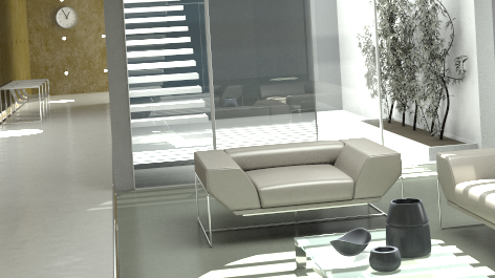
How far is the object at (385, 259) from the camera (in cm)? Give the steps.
Edges: (369, 259), (401, 259)
Physical size ≈ 17.8 cm
Size in the image = 401 − 369 = 32 px
Focal length ≈ 930 px
Depth = focal length × physical size ÷ size in the image = 930 × 17.8 ÷ 32 = 517.3 cm
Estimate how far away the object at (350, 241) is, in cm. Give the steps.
Edges: (336, 251), (369, 232)
Physical size ≈ 22.6 cm
Size in the image = √((369 − 336)² + (251 − 232)²) = 38 px
Depth = focal length × physical size ÷ size in the image = 930 × 22.6 ÷ 38 = 553.1 cm
